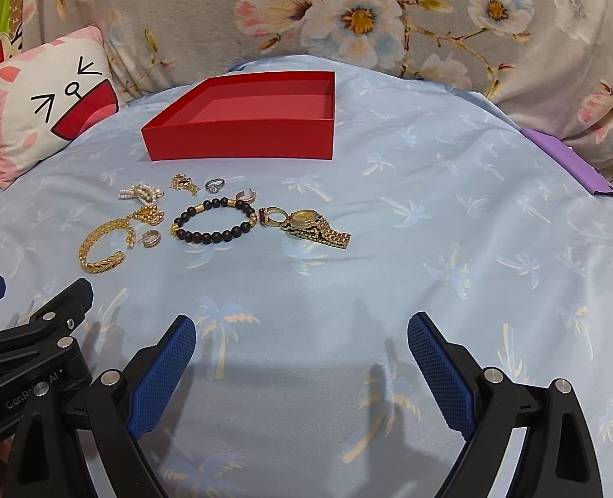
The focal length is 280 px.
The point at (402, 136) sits 355 mm from the camera.
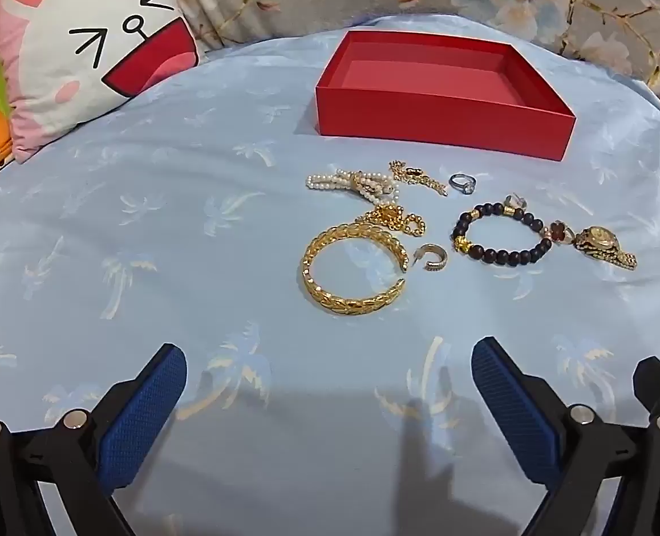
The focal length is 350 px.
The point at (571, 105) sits 364 mm from the camera.
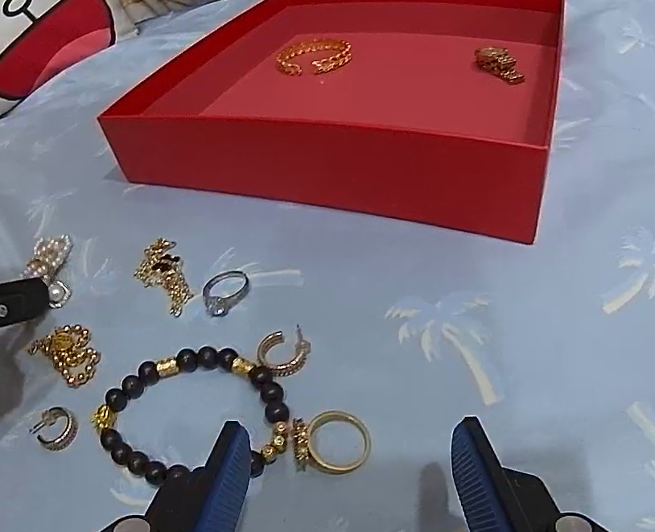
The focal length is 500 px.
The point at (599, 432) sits 134 mm from the camera.
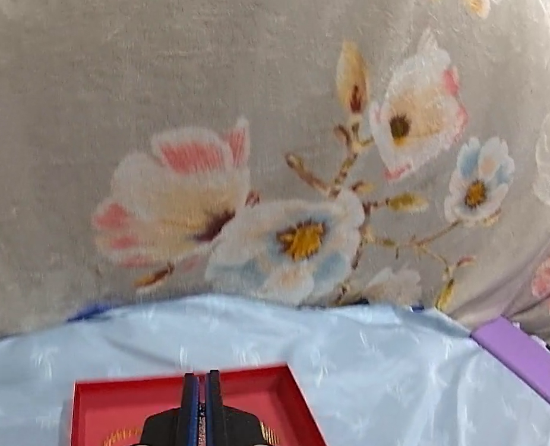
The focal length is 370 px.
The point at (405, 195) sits 497 mm from the camera.
